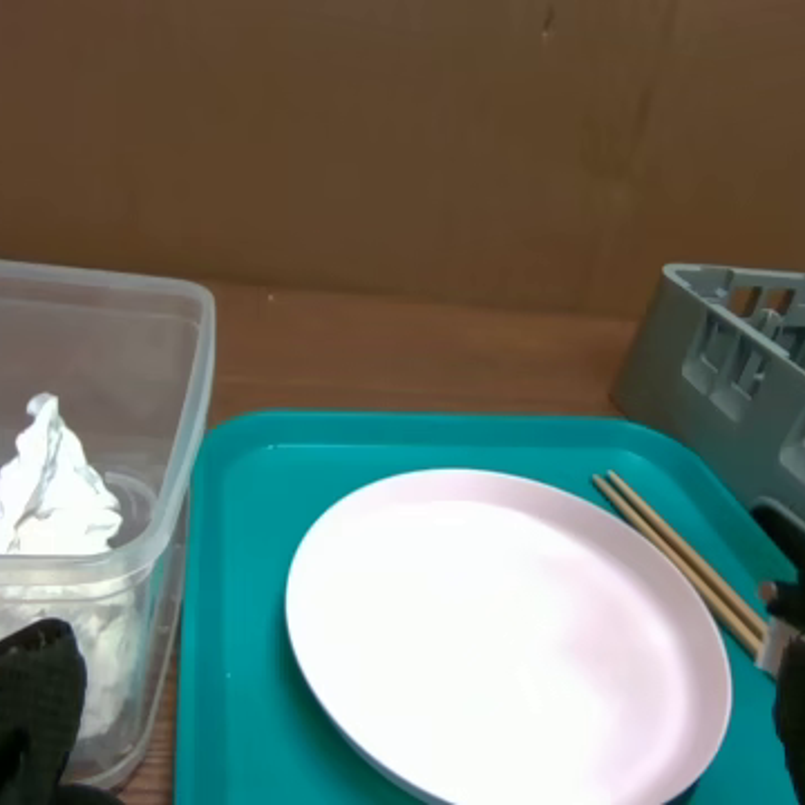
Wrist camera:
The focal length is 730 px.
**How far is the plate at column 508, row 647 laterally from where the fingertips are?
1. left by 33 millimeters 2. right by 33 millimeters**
2

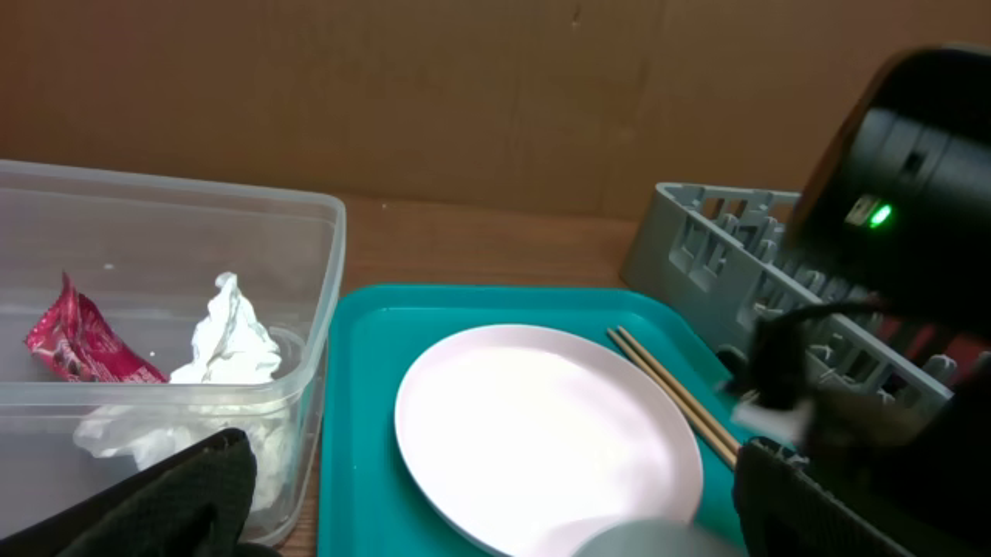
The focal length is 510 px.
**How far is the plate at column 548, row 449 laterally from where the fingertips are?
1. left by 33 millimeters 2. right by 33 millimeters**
2

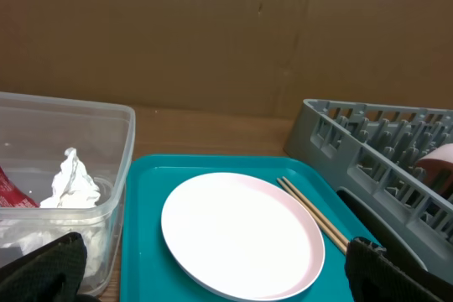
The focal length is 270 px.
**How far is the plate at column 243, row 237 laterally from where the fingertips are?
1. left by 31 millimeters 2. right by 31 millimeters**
2

